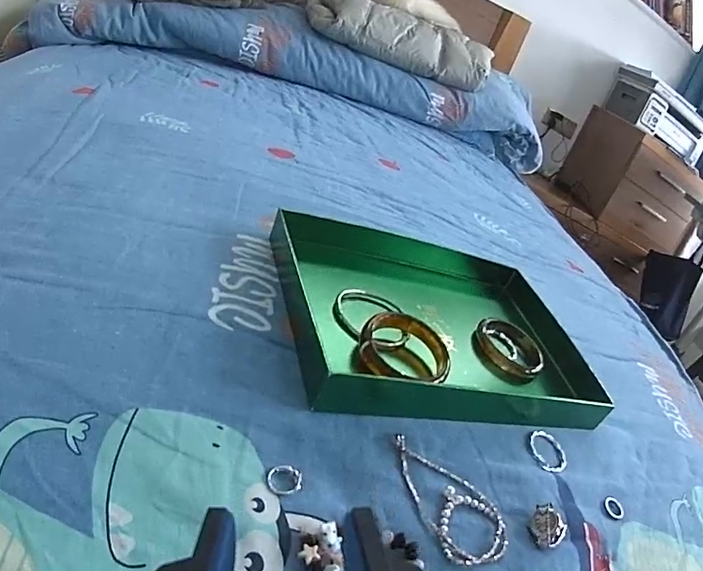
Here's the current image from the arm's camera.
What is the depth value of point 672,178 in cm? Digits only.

171.6

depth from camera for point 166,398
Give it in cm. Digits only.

27.8

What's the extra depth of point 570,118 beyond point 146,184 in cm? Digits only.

148.6

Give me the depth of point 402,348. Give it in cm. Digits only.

40.6

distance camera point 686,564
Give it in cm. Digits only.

33.2

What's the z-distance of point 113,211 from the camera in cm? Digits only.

43.0

